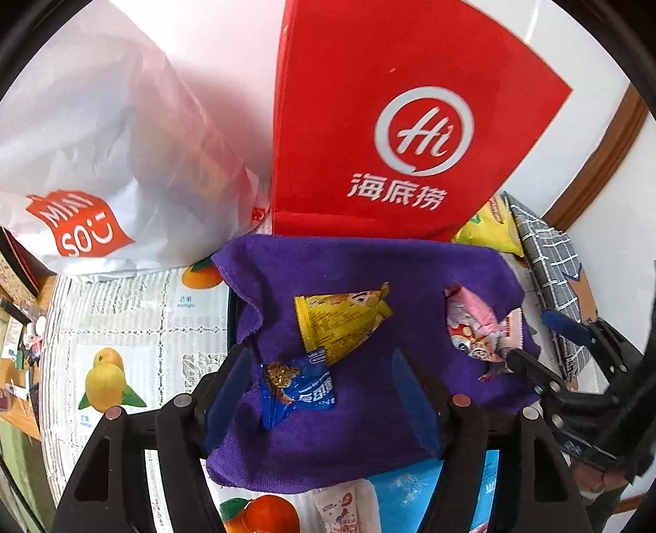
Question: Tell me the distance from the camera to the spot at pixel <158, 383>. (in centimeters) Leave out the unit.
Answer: 16.8

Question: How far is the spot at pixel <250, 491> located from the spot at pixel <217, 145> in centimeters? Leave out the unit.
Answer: 28.6

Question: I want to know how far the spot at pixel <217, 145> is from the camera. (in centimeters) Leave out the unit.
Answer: 18.5

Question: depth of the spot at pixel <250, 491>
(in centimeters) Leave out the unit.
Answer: 13.7

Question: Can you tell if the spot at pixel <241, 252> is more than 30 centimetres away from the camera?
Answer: no

